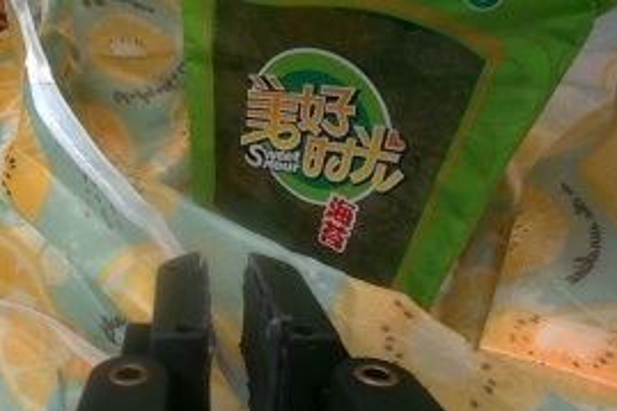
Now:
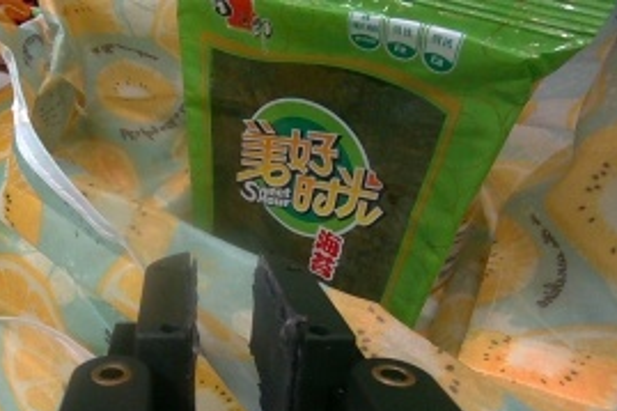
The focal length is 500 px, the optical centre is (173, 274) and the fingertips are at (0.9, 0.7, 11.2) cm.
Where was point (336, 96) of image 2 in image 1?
[356, 45]
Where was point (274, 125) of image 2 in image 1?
[283, 80]
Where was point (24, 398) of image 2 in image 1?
[14, 383]
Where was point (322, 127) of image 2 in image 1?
[338, 81]
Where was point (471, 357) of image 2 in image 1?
[496, 337]
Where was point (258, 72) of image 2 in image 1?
[266, 19]
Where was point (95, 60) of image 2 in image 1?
[86, 13]
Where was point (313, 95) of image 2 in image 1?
[329, 44]
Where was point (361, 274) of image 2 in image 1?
[376, 245]
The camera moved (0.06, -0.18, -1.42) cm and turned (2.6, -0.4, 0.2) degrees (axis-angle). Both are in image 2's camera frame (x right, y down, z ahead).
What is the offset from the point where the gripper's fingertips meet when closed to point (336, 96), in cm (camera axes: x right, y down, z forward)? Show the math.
Same point in image 1: (356, 45)
Lens distortion: small
Without the rotation = (356, 45) rotated by (-2.6, 0.4, -0.2) degrees = (356, 71)
Parallax in y = 71 - 96 = -25 px
Pixels from centre = 71 - 274 = -203 px
Depth = (focal length * move down - pixels from centre * move ahead) / parallax = (500 * (-0.18) - (-203) * (-1.42)) / (-25) = (-90 - 288.26) / (-25) = -378.26 / (-25) = 15.1 cm
Right of the camera = (x - centre x) * depth / focal length = (336 - 173) * 15.1 / 500 = 4.9 cm
Down from the camera = (y - centre y) * depth / focal length = (96 - 274) * 15.1 / 500 = -5.4 cm
Offset = (right, down, depth) - fingertips = (4.9, -5.4, 15.1) - (0.9, 0.7, 11.2) = (4.0, -6.1, 3.9) cm
Would the fingertips close on that exact spot? no
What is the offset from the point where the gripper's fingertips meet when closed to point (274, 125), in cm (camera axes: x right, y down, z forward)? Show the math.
Same point in image 1: (283, 80)
Lens distortion: small
Without the rotation = (283, 80) rotated by (-2.6, 0.4, -0.2) degrees = (284, 105)
Parallax in y = 105 - 125 = -20 px
Pixels from centre = 105 - 274 = -169 px
Depth = (focal length * move down - pixels from centre * move ahead) / parallax = (500 * (-0.18) - (-169) * (-1.42)) / (-20) = (-90 - 239.98) / (-20) = -329.98 / (-20) = 16.5 cm
Right of the camera = (x - centre x) * depth / focal length = (274 - 173) * 16.5 / 500 = 3.3 cm
Down from the camera = (y - centre y) * depth / focal length = (125 - 274) * 16.5 / 500 = -4.9 cm
Offset = (right, down, depth) - fingertips = (3.3, -4.9, 16.5) - (0.9, 0.7, 11.2) = (2.4, -5.6, 5.3) cm
Would the fingertips close on that exact spot? no
